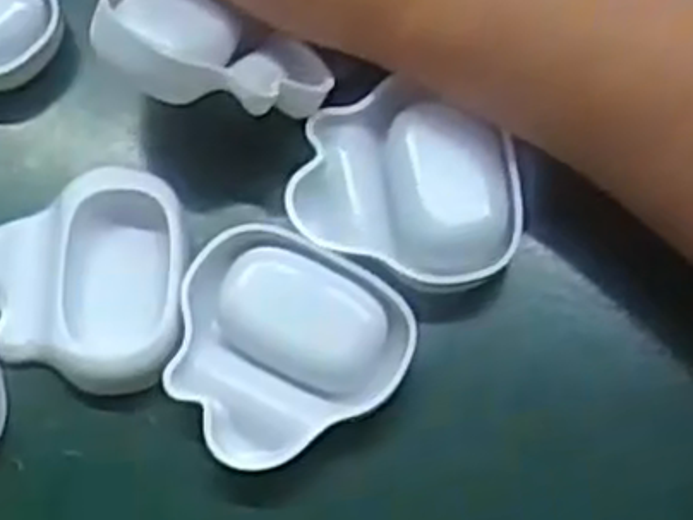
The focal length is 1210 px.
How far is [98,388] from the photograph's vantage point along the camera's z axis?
1.074 ft

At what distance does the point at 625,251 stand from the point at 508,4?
0.08m

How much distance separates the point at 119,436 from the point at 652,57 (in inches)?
6.72

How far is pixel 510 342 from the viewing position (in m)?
0.33

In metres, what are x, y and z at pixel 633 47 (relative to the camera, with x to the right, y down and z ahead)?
(0.070, -0.051, 0.304)

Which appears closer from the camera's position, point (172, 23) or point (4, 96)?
point (172, 23)

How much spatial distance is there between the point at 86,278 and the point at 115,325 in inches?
0.67

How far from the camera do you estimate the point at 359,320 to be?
32.6cm

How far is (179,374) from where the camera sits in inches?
12.68

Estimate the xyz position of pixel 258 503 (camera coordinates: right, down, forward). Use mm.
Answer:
(-24, 66, 325)

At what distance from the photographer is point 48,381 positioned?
0.34 metres

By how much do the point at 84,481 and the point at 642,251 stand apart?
6.59 inches

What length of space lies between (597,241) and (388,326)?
0.07 metres

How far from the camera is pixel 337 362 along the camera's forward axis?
32.2 centimetres

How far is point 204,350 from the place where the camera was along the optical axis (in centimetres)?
32.7

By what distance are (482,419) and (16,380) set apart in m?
0.13

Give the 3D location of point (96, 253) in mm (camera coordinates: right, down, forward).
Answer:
(-71, -2, 341)

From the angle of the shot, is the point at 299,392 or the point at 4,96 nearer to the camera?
the point at 299,392

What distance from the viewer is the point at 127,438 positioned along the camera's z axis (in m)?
0.33

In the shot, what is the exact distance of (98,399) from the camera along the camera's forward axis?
13.13 inches
